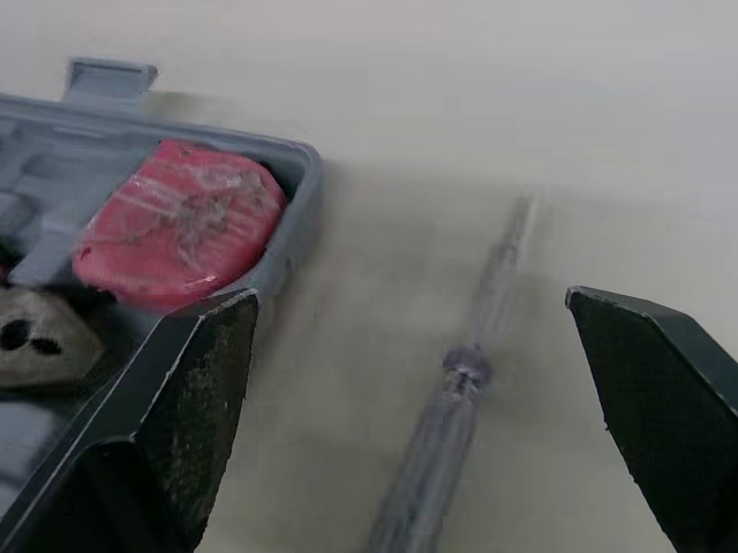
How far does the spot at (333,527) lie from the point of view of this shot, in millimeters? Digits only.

110

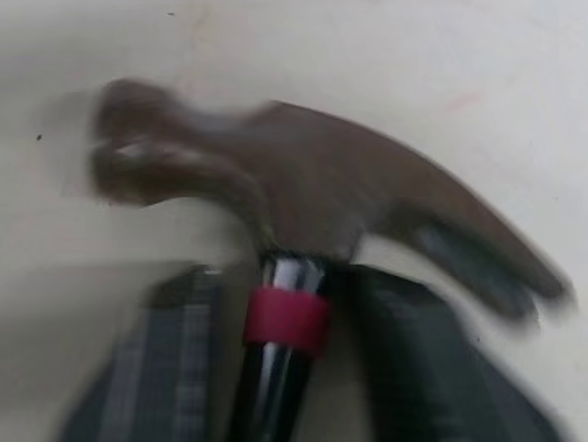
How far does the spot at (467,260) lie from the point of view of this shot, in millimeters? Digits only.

105

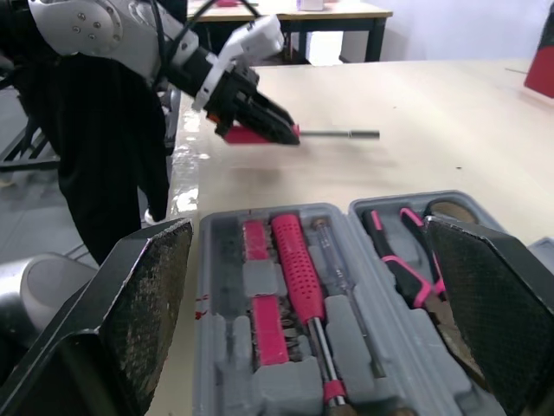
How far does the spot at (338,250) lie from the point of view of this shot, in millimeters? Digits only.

258

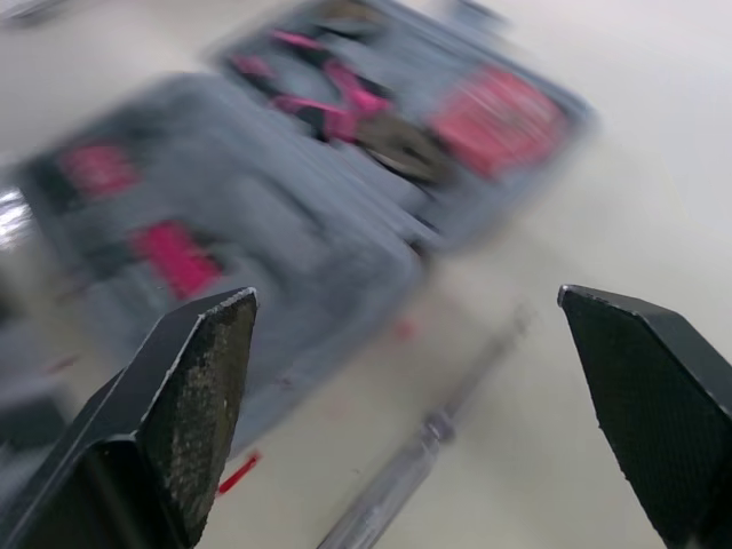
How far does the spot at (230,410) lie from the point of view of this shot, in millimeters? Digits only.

81

